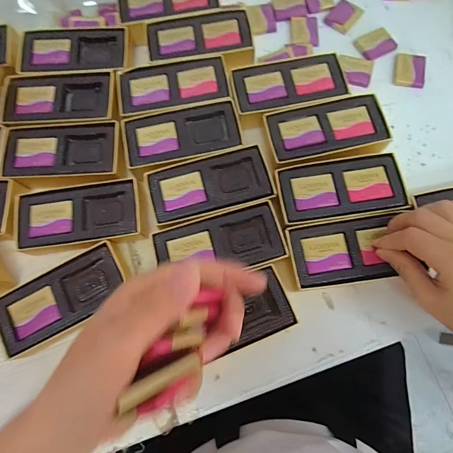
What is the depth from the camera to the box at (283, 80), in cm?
33.9
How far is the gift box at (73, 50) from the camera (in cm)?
35.6
